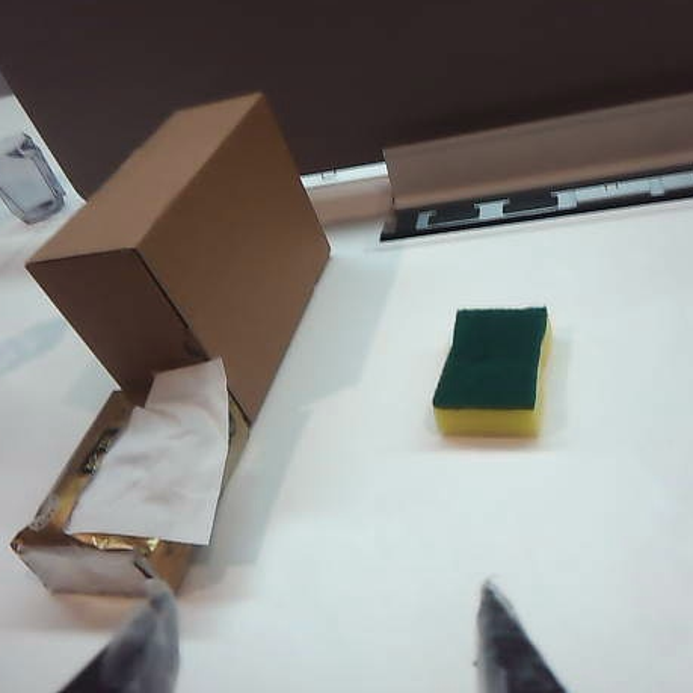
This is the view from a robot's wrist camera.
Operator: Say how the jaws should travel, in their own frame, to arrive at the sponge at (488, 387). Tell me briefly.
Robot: Go 6.5 cm right, 19.4 cm down and 31.3 cm forward.
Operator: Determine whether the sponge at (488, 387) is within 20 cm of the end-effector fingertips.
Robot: no
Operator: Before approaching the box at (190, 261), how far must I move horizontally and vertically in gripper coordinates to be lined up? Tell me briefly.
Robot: It's 14.0 cm left and 12.8 cm down.
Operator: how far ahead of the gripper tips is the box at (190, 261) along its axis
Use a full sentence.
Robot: Depth-wise, along the approach, the box at (190, 261) lies in front of the fingers by 36.6 cm.
